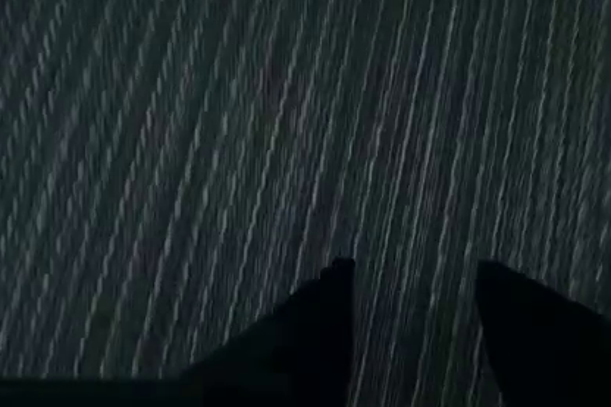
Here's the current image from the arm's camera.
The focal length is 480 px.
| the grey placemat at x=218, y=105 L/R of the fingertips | Left |
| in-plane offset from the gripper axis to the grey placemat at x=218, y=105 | Left by 5.4 centimeters / up by 3.3 centimeters |
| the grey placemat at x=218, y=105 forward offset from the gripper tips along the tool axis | 4.1 centimeters |
